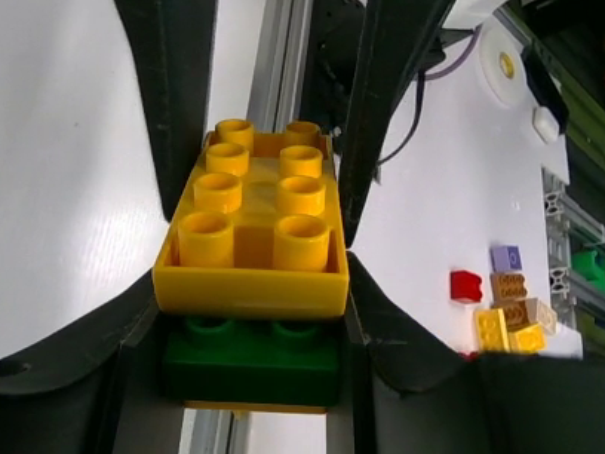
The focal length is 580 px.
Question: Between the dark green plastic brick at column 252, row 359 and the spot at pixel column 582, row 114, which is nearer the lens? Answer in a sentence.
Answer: That would be the dark green plastic brick at column 252, row 359.

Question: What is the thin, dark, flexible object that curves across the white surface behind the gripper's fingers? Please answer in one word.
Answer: Cable

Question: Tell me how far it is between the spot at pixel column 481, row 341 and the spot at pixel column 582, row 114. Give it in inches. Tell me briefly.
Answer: Estimated: 135.8 in.

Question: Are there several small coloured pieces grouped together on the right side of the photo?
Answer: Yes, several small coloured pieces are grouped there.

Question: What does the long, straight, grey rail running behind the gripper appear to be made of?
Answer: Metal, probably aluminium

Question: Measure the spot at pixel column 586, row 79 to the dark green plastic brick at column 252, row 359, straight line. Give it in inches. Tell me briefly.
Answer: Around 169.9 in, point to point.

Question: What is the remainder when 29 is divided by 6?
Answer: The remainder is five

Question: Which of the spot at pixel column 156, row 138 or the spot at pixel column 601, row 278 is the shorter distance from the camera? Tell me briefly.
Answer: The spot at pixel column 156, row 138, I think.

